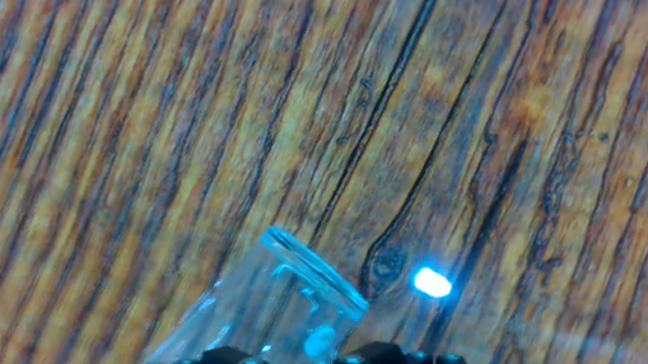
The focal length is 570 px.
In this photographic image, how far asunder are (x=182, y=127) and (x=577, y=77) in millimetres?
251

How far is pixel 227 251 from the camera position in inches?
14.08

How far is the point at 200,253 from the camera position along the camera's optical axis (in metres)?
0.36

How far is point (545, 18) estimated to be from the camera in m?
0.37

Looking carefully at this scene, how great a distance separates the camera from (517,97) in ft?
1.22

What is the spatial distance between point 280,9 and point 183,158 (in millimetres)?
110

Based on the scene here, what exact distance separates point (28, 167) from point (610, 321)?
15.00 inches

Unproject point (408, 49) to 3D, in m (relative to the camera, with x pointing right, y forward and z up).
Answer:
(0.052, 0.366, 0.083)

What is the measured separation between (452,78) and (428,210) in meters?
0.09

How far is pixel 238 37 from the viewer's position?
357 mm

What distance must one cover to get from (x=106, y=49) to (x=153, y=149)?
0.07 m

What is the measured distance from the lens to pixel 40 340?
1.141ft

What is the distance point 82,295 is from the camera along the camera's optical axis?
350 mm

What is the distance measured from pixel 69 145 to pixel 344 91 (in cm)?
17.2

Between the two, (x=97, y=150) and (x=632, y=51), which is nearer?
(x=97, y=150)

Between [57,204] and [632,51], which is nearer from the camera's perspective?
[57,204]

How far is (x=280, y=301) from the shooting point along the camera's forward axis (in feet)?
1.18

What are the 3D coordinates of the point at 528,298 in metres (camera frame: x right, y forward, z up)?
(0.132, 0.374, -0.075)

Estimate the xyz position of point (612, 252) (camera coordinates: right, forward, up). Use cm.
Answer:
(18.7, 37.8, -4.6)

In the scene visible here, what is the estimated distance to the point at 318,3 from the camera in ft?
1.19

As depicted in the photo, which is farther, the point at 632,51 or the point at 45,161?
the point at 632,51
